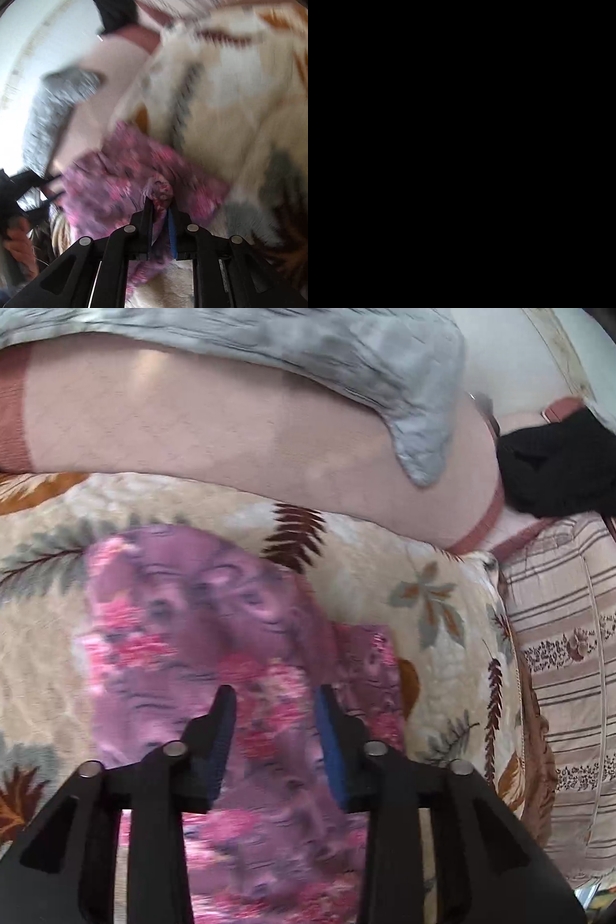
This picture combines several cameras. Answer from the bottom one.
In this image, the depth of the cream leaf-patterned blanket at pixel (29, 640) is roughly 13 cm.
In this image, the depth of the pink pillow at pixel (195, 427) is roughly 23 cm.
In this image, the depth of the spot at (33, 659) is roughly 13 cm.
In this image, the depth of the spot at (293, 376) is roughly 20 cm.
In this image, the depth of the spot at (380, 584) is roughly 32 cm.
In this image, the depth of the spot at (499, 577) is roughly 55 cm.
